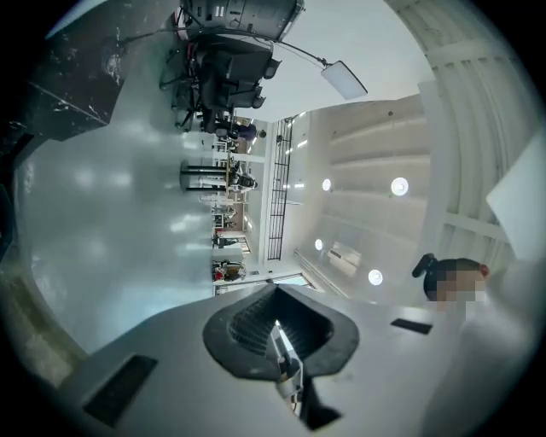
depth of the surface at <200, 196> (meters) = 3.5
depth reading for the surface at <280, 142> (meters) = 6.9
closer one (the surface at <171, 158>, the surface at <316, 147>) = surface at <171, 158>
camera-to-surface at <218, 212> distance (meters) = 8.4
